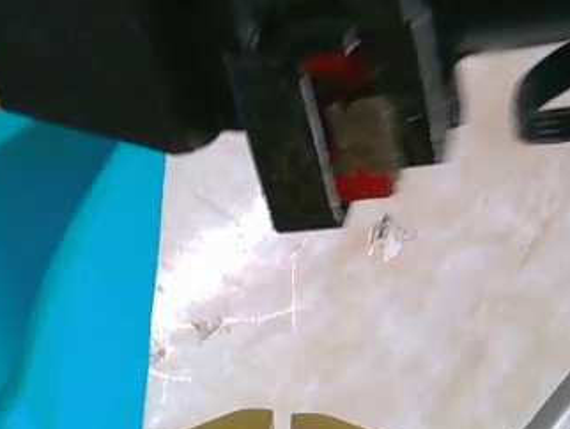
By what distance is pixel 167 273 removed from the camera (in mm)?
180

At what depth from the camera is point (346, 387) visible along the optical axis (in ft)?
0.709

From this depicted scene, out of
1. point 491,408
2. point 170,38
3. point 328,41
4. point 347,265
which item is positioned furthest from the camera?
point 491,408

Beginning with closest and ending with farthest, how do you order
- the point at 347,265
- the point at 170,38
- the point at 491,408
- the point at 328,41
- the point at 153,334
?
the point at 328,41, the point at 170,38, the point at 153,334, the point at 347,265, the point at 491,408

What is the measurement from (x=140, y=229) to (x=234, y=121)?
0.076 m

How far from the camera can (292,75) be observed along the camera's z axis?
0.075 meters

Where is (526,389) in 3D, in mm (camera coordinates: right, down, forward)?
(90, 65, 261)

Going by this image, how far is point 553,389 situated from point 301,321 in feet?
0.405

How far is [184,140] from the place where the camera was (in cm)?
10.3

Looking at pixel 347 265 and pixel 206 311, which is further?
pixel 347 265

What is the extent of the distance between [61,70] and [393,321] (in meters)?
0.148

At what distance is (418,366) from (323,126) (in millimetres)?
166

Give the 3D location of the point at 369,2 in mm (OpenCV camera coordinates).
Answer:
(8, -20, 66)

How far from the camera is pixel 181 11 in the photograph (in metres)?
0.096

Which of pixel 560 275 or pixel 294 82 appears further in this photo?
pixel 560 275

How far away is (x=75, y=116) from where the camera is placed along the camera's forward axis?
107 millimetres

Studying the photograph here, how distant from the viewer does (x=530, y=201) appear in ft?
0.809

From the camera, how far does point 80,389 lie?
172mm

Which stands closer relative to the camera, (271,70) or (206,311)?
(271,70)

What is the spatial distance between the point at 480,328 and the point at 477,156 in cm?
6.0

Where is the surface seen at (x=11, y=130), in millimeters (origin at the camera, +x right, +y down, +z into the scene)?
(-61, -19, 154)

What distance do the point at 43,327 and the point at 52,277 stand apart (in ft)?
0.039

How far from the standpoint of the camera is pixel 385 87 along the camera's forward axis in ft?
0.245
